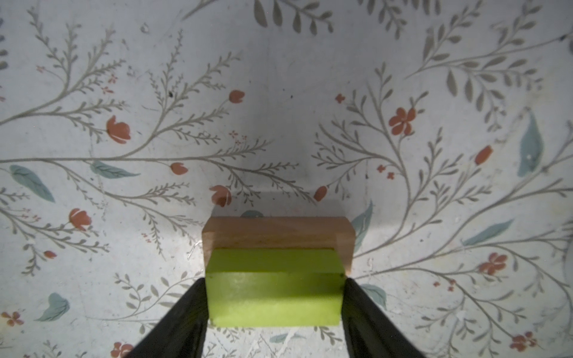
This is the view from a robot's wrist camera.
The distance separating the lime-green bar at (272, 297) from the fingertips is 0.007 metres.
